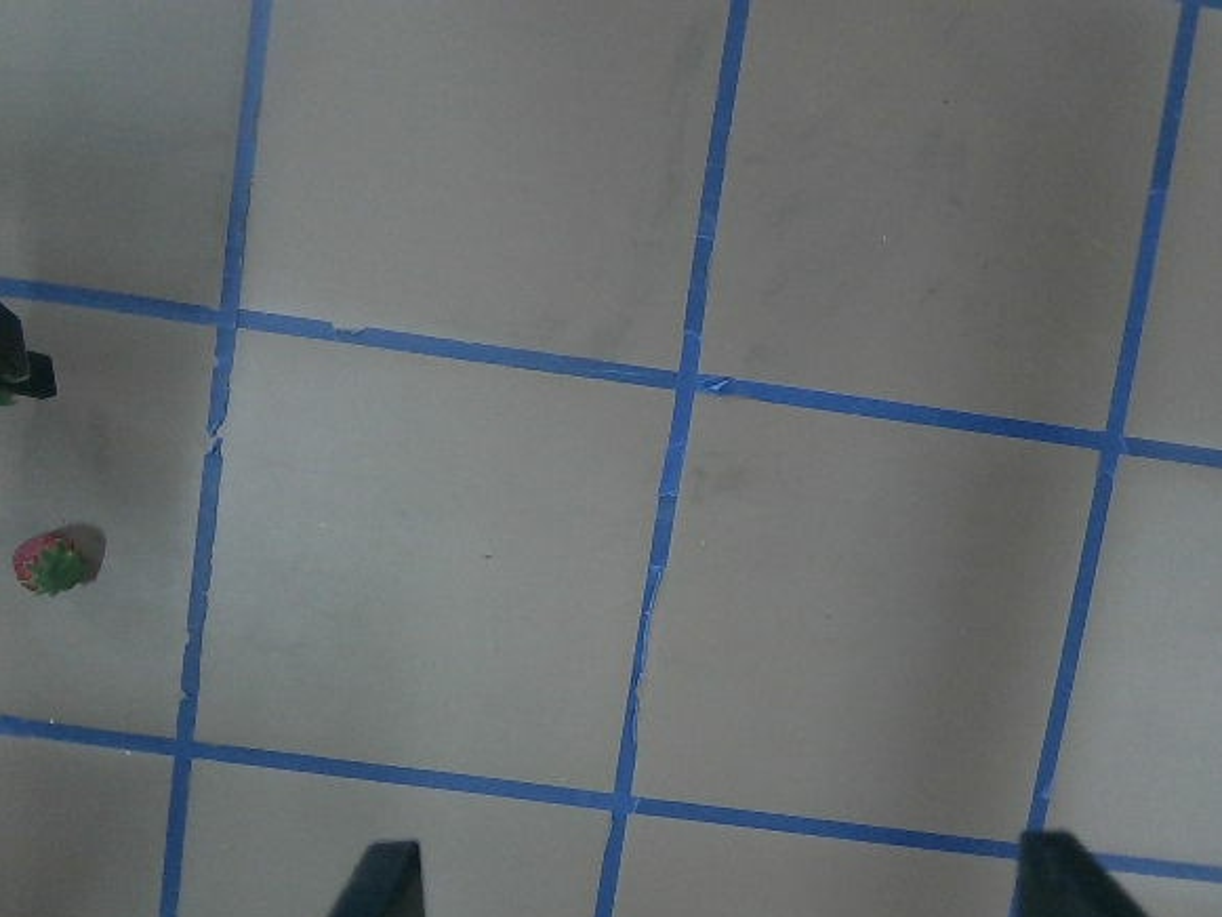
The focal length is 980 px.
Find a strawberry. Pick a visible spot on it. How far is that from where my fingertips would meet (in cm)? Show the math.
Where the fingertips would meet: pixel (714, 859), depth ~ 16.0 cm
Strawberry: pixel (51, 566), depth ~ 50.8 cm
Ahead = object depth - fingertip depth = 50.8 - 16.0 = 34.8 cm
Right of the fingertips ~ -31.9 cm
Down from the fingertips ~ -2.7 cm
Straight-line distance = sqrt(ahead**2 + right**2 + down**2) = sqrt(34.8**2 + (-31.9)**2 + (-2.7)**2) = 47.3 cm
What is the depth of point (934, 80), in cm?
50.9
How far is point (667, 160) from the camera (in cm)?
51.0
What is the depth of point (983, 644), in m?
0.55
